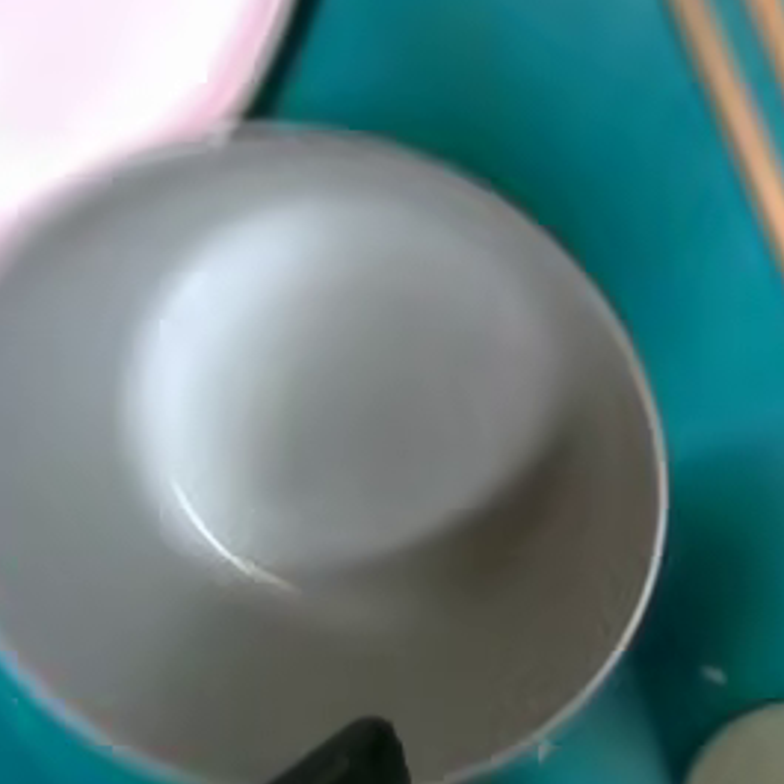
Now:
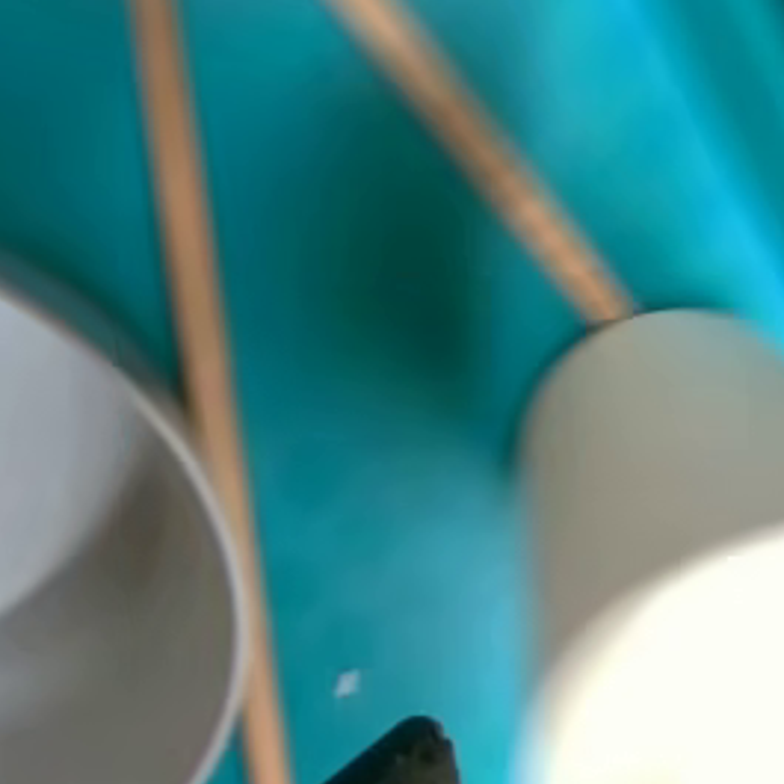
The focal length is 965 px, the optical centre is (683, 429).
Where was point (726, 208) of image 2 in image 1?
out of view
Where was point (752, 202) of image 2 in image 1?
out of view
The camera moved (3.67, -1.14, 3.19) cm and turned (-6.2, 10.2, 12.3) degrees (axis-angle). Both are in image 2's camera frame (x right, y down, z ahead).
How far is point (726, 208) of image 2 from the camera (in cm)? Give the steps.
Match in image 1: out of view, so can't triangulate
Depth by eye ≈ 18.7 cm
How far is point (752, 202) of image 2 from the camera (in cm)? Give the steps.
Match in image 1: out of view, so can't triangulate
Depth by eye ≈ 18.7 cm
